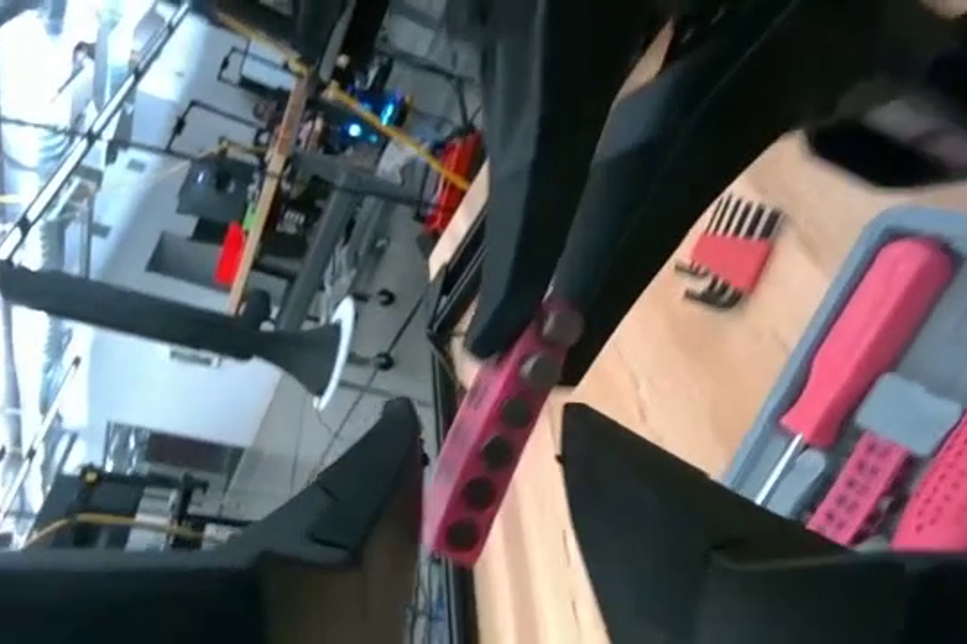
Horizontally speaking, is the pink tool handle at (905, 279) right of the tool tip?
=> yes
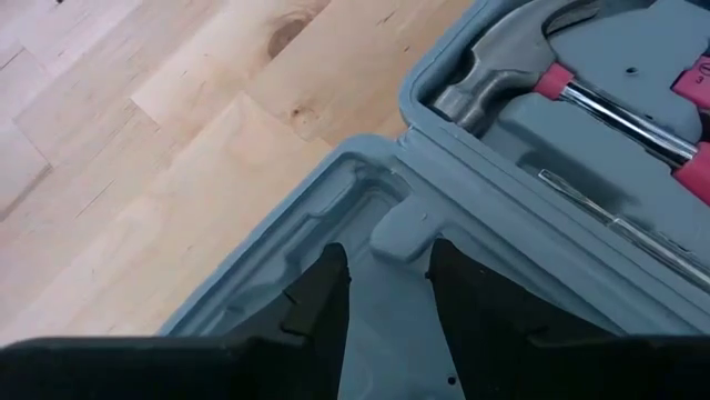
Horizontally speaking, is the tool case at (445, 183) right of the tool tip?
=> yes
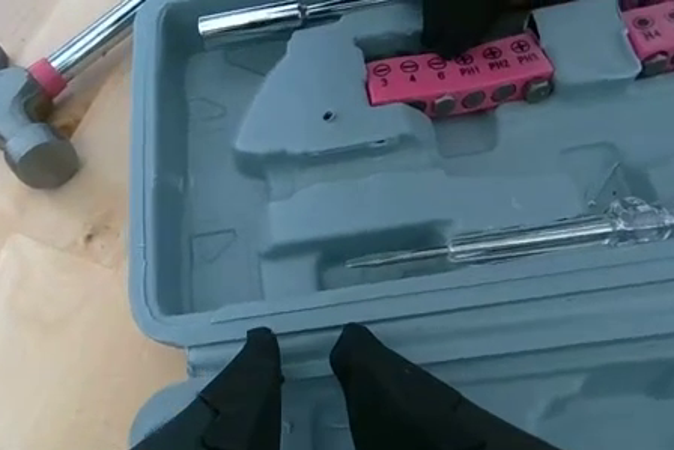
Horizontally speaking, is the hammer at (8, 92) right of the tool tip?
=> no
